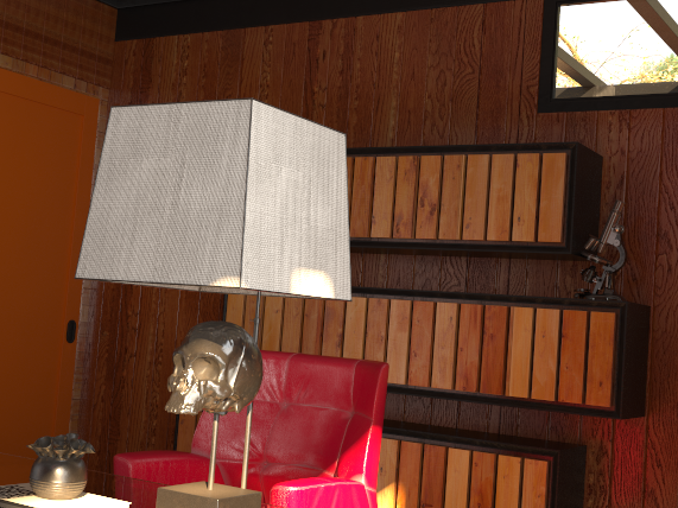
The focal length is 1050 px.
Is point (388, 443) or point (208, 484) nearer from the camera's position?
point (208, 484)

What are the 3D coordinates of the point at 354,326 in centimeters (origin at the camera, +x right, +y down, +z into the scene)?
(6, 28, 401)

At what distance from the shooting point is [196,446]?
3.14 meters

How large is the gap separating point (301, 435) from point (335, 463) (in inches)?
7.3

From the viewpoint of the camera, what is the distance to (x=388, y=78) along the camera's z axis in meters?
4.41

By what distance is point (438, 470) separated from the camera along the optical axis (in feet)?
12.4

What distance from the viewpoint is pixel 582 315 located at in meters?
3.58

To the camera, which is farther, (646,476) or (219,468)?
(646,476)

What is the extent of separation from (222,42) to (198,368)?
346cm

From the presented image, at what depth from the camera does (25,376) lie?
4807 mm

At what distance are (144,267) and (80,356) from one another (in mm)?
3708

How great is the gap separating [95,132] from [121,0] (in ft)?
2.21

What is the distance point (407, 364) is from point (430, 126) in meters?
1.01

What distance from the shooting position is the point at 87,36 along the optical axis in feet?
16.5

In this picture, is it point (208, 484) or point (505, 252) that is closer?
point (208, 484)

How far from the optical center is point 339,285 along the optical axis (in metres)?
1.69

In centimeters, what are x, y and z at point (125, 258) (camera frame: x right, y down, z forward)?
(-32, 1, 157)

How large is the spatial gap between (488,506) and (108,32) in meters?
2.98

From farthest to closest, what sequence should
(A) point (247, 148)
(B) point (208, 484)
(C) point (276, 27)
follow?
(C) point (276, 27), (B) point (208, 484), (A) point (247, 148)

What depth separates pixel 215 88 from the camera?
4863 mm

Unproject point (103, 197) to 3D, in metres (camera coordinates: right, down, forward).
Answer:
(-0.36, -0.09, 1.61)

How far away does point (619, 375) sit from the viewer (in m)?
3.52

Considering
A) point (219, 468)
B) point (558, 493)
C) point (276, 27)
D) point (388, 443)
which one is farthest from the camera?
point (276, 27)
